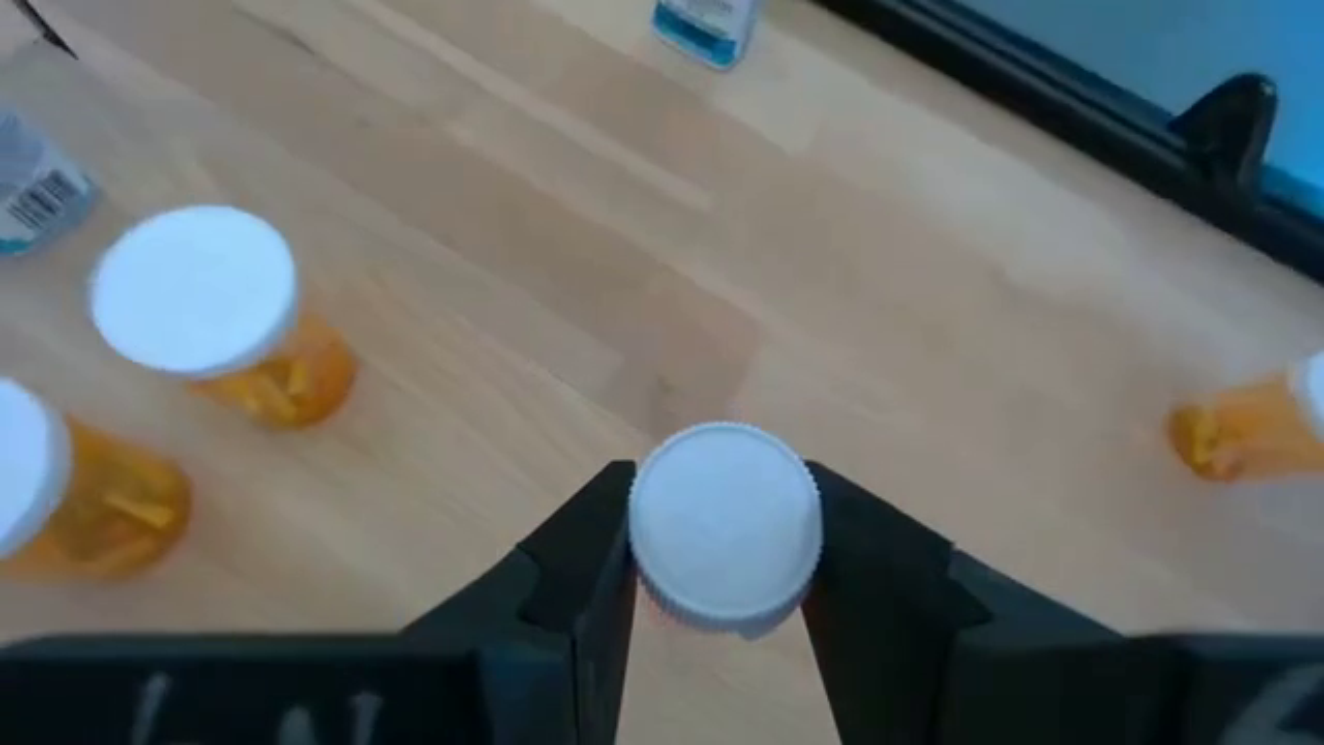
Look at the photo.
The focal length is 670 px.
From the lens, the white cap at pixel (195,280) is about 161 millimetres away.
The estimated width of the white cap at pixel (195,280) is 47 millimetres.
